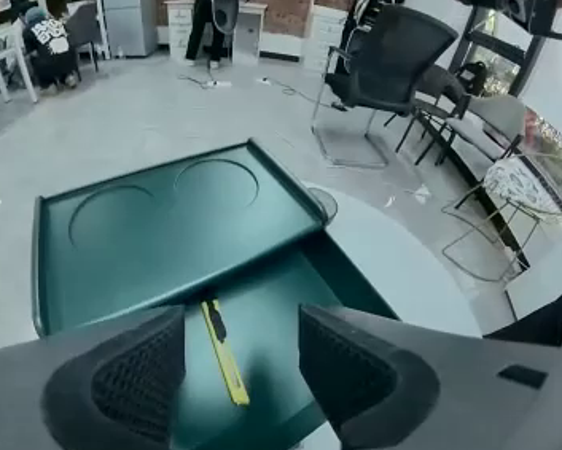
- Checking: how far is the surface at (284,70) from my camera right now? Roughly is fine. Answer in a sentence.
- Its depth is about 411 cm.
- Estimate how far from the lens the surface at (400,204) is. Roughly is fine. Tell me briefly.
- 223 cm or so.
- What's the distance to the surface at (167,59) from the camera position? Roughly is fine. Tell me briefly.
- Depth: 367 cm.
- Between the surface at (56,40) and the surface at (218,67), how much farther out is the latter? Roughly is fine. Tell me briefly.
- Roughly 197 cm.
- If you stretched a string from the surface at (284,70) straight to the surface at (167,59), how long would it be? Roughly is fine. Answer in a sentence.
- It's about 234 cm.
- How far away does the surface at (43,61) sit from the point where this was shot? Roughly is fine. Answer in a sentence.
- It's about 181 cm away.
